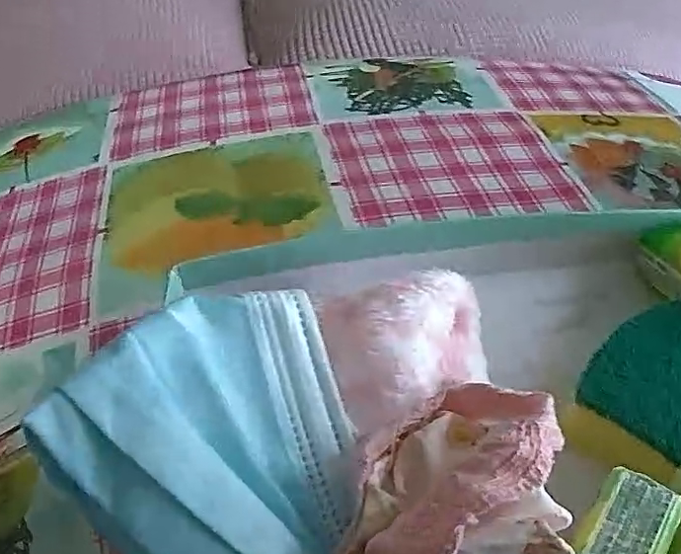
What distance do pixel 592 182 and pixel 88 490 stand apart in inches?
11.46

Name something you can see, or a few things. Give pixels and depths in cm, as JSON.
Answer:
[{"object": "blue mask", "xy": [201, 453], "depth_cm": 12.0}, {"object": "shallow teal-rimmed tray", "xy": [478, 231], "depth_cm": 23.7}, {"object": "crumpled pink lacy cloth", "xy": [458, 483], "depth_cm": 10.5}]

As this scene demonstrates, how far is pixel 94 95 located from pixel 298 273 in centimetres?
29.1

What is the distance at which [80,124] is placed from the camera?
1.197 feet

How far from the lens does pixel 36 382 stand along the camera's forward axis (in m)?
0.22

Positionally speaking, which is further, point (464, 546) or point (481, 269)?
point (481, 269)

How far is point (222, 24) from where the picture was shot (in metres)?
0.55

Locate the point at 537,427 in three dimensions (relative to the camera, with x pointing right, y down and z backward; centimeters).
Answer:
(3.7, 2.8, -10.8)

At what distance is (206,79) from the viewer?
0.40m

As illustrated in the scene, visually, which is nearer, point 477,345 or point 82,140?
point 477,345

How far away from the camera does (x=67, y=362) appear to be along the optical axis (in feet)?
0.75

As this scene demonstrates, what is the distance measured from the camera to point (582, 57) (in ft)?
1.57

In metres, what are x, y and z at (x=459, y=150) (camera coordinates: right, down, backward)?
(0.062, -0.072, -0.331)

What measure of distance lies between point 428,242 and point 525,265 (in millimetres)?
45

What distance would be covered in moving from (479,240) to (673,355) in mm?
89

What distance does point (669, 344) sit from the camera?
0.18 m

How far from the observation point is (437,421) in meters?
0.12

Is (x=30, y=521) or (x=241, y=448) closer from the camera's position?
(x=241, y=448)
